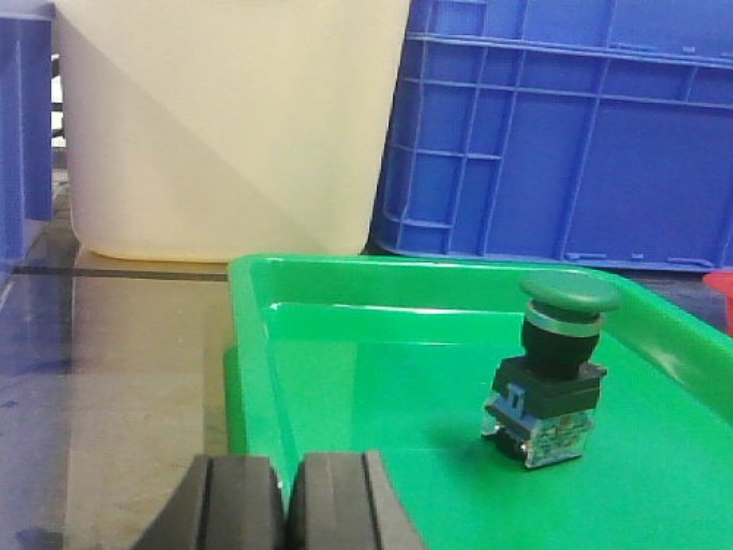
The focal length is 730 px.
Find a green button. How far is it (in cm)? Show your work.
Location: (573, 292)
Edge pixels: (522, 287), (619, 297)
Apparent size = sqrt((619 - 522)^2 + (297 - 287)^2) = 98 px
Real size: about 3.6 cm
Distance from the camera = focal length * real size / apparent size = 730 * 3.6 / 98 = 26.8 cm
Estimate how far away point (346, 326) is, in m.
0.433
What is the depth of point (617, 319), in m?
0.447
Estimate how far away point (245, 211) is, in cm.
50.7
